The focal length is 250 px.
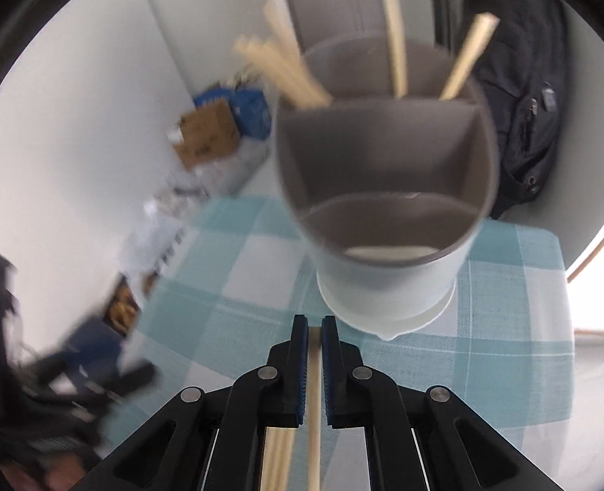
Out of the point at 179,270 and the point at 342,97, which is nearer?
the point at 342,97

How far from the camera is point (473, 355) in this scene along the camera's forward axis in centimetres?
14.5

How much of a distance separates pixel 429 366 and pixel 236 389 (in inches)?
5.88

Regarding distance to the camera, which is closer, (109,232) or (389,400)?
(389,400)

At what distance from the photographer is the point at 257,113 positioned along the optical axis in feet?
3.915

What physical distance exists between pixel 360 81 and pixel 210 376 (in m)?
0.257

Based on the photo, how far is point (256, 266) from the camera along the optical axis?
249 mm

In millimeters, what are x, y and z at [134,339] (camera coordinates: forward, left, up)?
(226, 195, -104)

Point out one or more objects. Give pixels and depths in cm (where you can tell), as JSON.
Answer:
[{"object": "grey utensil holder", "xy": [390, 268]}, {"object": "teal checked tablecloth", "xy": [512, 301], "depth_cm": 15.7}, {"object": "black backpack", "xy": [524, 110]}, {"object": "single chopstick", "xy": [315, 423], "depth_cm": 10.5}]

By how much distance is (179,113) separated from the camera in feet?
3.310

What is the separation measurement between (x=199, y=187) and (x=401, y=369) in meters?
1.094

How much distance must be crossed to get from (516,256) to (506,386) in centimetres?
12.6

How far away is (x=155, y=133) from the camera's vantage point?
0.919 metres

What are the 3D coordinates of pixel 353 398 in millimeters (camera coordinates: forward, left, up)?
(67, -16, -48)

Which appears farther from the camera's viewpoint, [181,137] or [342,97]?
[181,137]

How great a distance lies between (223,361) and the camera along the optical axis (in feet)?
0.642

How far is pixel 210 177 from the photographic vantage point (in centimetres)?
97.1

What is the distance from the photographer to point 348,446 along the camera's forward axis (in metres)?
0.132
